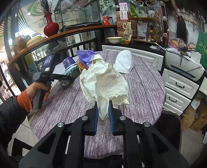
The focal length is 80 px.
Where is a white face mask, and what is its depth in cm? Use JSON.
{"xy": [123, 63], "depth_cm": 35.6}
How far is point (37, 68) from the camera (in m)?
0.81
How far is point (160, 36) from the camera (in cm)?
64.0
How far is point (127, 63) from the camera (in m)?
0.36
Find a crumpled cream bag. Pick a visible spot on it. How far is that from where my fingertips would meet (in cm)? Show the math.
Where the fingertips would meet: at (104, 105), depth ≈ 12.9 cm
Crumpled cream bag: at (103, 80), depth ≈ 13.5 cm
Forward = object depth - fingertip depth = 13.5 - 12.9 = 0.6 cm
Right of the fingertips ≈ -0.2 cm
Down from the fingertips ≈ -4.3 cm
Straight-line distance = sqrt(forward^2 + right^2 + down^2) = sqrt(0.6^2 + (-0.2)^2 + (-4.3)^2) = 4.3 cm
